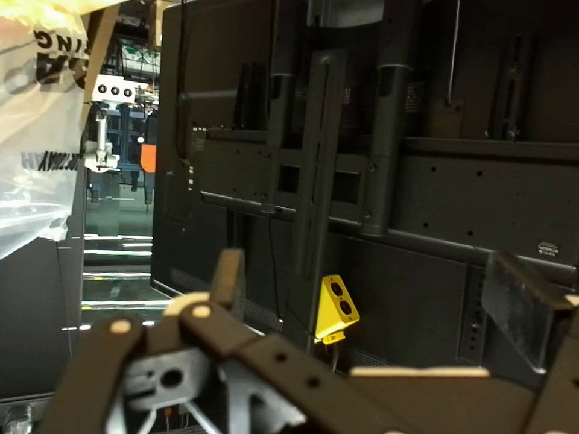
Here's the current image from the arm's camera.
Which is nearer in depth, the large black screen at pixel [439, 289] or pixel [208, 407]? Pixel [208, 407]
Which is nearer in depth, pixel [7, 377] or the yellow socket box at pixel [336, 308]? The yellow socket box at pixel [336, 308]
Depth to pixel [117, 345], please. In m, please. 0.10 m
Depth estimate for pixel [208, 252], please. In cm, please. 117 cm
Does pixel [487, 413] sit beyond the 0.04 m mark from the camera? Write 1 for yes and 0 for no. 1
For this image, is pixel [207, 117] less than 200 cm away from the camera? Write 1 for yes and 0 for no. 1
